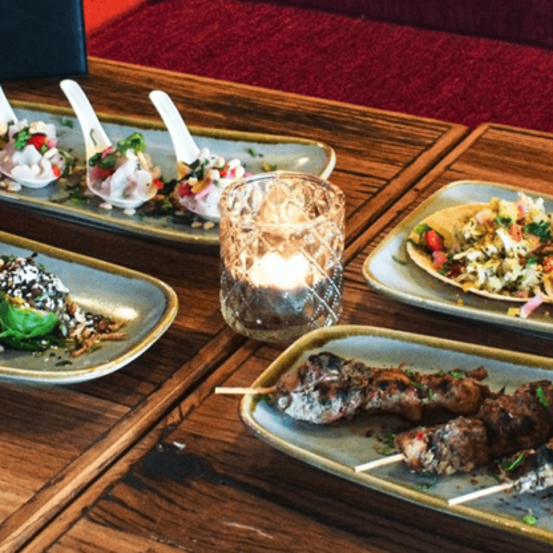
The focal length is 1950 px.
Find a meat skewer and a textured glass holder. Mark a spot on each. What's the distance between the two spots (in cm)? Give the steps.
Meat skewer: at (370, 390), depth: about 102.1 cm
Textured glass holder: at (281, 255), depth: about 108.9 cm
Difference across the image: about 8.4 cm
Depth difference = 108.9 - 102.1 = 6.8 cm
Straight-line distance = sqrt(difference across the image^2 + depth difference^2) = sqrt(8.4^2 + 6.8^2) = 10.8 cm
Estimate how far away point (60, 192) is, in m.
1.29
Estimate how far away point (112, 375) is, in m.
1.08
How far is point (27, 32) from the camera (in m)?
1.51
